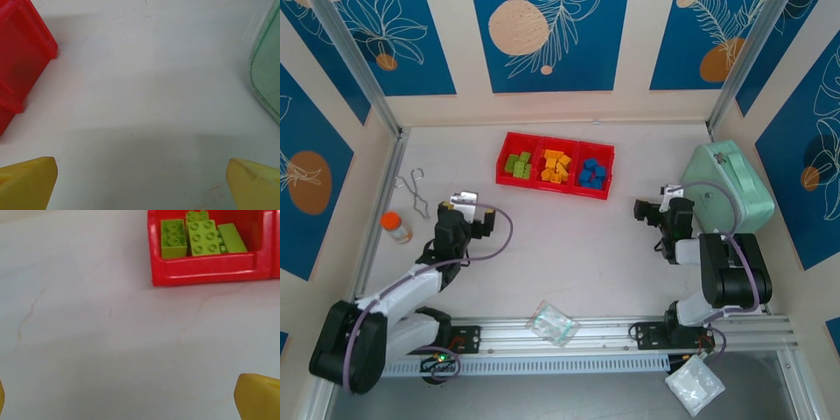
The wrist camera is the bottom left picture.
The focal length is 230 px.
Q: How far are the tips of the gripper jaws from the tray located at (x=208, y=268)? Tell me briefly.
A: approx 19.2 cm
